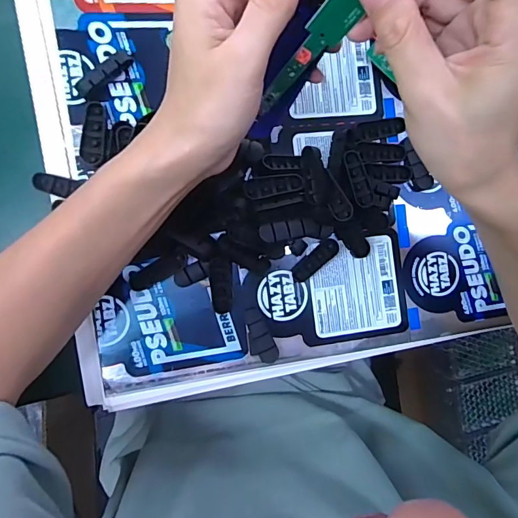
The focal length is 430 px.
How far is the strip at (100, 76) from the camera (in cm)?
33.2
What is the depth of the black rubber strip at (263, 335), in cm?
36.5
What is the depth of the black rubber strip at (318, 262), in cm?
37.3
